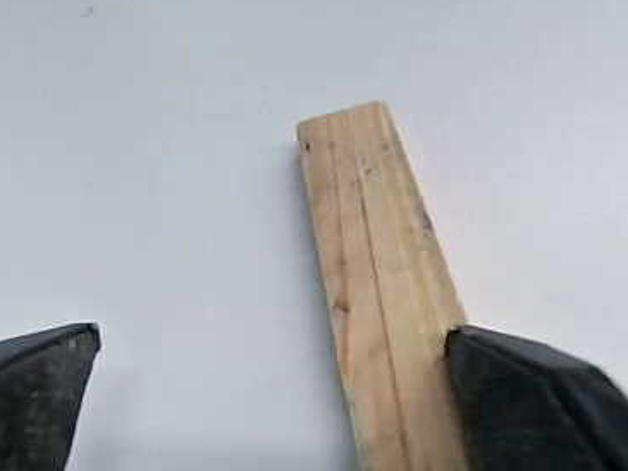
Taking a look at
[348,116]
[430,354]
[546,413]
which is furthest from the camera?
[348,116]

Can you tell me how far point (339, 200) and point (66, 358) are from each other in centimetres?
6.8

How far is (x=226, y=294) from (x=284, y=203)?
31 millimetres

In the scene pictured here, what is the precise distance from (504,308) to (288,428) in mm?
53

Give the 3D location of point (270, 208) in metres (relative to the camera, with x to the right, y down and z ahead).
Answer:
(-0.012, -0.007, 0.140)

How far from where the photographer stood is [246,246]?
13.3 centimetres

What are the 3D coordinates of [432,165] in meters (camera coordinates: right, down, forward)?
(0.030, -0.018, 0.142)

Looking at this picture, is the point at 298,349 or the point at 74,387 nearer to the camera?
the point at 74,387

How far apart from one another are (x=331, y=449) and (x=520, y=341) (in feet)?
0.138

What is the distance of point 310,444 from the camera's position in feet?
0.333

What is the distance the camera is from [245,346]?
116 mm

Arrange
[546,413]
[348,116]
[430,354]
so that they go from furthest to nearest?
1. [348,116]
2. [430,354]
3. [546,413]

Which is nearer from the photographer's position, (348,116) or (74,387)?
(74,387)

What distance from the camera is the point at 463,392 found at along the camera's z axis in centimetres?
8.6

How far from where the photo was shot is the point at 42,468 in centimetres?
7.1

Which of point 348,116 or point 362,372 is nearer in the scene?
point 362,372

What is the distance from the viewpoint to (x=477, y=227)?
12.9cm

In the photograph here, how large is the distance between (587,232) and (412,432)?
65mm

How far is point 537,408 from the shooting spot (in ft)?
0.226

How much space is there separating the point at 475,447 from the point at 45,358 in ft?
0.224

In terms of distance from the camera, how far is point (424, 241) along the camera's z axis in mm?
113

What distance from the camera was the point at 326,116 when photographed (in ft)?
0.485

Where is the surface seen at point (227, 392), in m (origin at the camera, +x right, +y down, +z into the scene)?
(-0.019, 0.034, 0.109)
